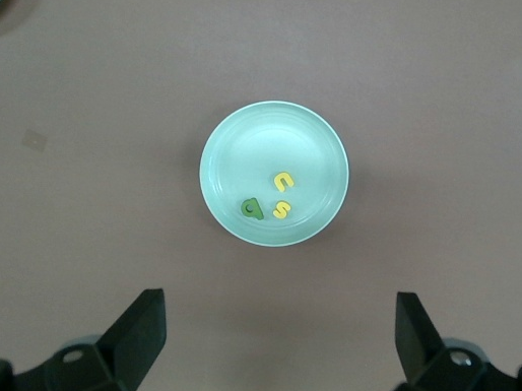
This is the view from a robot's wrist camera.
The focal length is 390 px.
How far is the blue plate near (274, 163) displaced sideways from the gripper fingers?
My estimate is 3.5 cm to the left.
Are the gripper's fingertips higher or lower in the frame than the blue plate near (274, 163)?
In the frame, the gripper's fingertips appear lower than the blue plate near (274, 163).
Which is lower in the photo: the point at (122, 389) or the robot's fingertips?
In the photo, the point at (122, 389) appears lower than the robot's fingertips.
